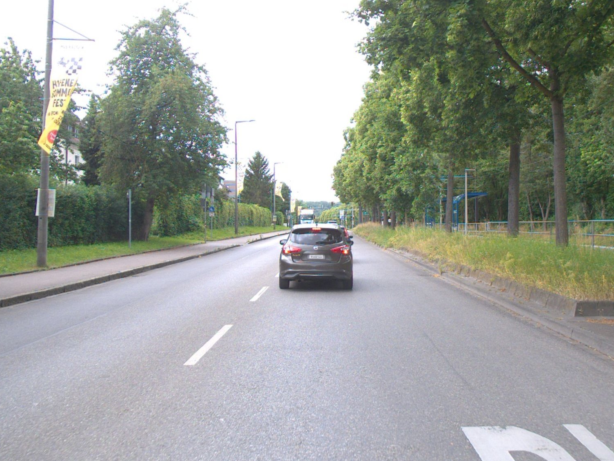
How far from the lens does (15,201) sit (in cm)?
2638

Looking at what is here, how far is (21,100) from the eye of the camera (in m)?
31.0

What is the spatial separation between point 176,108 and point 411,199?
18549 mm

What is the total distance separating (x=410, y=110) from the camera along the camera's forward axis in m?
24.6

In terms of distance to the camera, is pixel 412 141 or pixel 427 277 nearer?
pixel 427 277

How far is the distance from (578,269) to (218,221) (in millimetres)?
55675

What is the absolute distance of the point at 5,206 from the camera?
84.7 ft

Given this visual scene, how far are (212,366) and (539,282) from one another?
726cm

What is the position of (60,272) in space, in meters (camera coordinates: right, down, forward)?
(-7.63, 1.24, 20.99)

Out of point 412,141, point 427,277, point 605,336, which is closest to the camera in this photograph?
point 605,336

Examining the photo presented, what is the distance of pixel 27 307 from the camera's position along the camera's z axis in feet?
44.3

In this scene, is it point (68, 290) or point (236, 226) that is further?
point (236, 226)

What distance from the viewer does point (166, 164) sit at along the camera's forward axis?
38012mm

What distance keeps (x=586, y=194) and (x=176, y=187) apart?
30.3 m

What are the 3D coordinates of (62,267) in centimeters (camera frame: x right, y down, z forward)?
(-813, 117, 2252)

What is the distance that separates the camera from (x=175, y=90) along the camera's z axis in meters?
35.0

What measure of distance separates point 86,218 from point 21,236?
21.3ft

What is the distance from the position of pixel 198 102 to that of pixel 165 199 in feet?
26.4

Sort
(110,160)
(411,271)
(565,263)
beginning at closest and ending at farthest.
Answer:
1. (565,263)
2. (411,271)
3. (110,160)

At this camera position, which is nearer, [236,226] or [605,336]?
[605,336]

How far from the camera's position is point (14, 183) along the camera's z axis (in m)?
25.2

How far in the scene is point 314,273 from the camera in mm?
14954

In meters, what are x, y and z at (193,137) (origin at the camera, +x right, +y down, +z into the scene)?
(-6.34, -4.93, 37.27)
